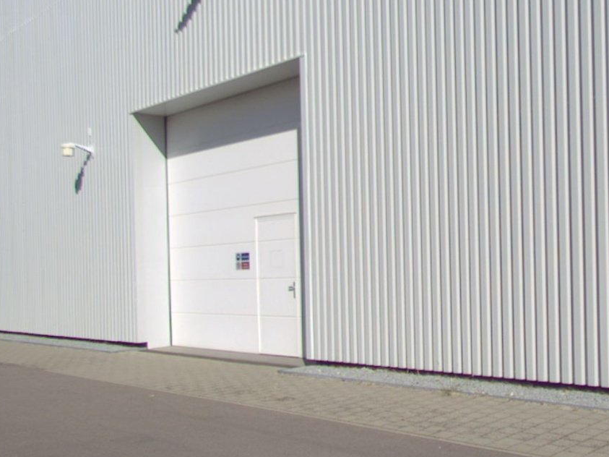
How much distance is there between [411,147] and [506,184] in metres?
1.52

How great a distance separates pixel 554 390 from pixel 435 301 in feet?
5.96

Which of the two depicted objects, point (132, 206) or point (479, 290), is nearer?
point (479, 290)

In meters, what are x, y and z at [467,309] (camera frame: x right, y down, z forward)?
(1.87, 0.90, 8.07)

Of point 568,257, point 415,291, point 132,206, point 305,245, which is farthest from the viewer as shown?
point 132,206

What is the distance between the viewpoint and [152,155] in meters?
14.7

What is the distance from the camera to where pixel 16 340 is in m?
18.2

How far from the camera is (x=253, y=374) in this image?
10.2m

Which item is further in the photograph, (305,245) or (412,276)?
(305,245)

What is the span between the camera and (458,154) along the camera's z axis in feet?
27.1

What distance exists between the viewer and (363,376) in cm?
904

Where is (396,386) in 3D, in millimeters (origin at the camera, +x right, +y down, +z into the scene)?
(1055, 1774, 8209)

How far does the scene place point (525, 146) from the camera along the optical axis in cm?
749

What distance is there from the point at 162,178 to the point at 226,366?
479cm

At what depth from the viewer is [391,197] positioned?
907 cm

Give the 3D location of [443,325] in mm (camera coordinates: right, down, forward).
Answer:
(1648, 1114, 8372)

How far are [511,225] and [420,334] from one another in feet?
5.97

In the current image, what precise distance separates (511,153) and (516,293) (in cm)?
149

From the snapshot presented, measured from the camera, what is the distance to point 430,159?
8.57 metres

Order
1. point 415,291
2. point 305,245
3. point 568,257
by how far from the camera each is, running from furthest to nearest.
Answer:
point 305,245 > point 415,291 > point 568,257

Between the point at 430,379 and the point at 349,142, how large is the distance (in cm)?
327

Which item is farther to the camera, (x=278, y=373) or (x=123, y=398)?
(x=278, y=373)

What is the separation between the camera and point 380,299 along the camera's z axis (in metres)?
9.21
